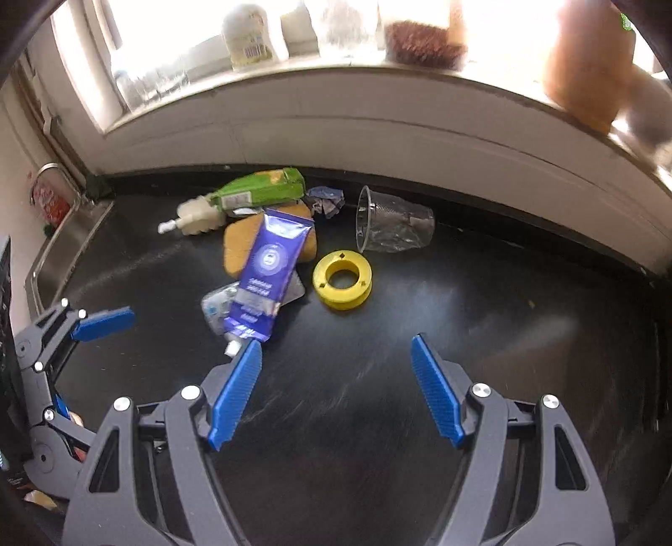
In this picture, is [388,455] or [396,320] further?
[396,320]

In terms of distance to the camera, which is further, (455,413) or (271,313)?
(271,313)

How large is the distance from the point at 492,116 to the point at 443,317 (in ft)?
0.645

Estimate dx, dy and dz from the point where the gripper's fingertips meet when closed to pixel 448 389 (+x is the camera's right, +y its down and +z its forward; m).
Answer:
(0.037, 0.003, -0.052)

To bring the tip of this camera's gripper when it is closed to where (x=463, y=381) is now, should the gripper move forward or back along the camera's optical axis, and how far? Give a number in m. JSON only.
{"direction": "back", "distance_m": 0.049}

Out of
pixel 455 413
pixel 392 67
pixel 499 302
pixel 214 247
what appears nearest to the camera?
pixel 455 413

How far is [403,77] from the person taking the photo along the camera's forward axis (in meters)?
0.168

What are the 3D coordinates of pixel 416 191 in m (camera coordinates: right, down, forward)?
(0.086, -0.093, 0.265)

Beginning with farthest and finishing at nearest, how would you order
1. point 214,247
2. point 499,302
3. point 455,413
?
point 214,247 → point 499,302 → point 455,413

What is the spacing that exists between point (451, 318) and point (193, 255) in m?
0.324

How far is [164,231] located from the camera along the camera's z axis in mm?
323

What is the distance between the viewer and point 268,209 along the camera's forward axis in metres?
0.257

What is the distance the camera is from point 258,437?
19.4 cm

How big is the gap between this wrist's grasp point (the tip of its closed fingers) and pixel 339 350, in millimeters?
105

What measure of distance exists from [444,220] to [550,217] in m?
0.136

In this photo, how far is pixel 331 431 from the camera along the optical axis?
193mm

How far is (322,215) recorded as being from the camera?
1.031 ft

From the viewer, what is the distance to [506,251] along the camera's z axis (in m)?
0.258

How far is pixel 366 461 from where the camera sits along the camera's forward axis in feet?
0.577

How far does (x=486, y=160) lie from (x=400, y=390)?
9.21 inches

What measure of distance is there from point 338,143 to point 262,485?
357 mm

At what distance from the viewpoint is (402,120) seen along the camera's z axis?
0.684 feet

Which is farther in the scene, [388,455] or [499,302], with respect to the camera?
[499,302]

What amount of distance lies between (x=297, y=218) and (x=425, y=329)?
0.165 metres

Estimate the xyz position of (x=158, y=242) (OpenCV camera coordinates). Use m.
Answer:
(-0.288, -0.053, 0.336)

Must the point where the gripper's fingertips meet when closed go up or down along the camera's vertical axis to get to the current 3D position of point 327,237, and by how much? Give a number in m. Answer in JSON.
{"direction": "up", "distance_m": 0.081}

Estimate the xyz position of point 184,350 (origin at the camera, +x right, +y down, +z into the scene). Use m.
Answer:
(-0.173, 0.084, 0.243)
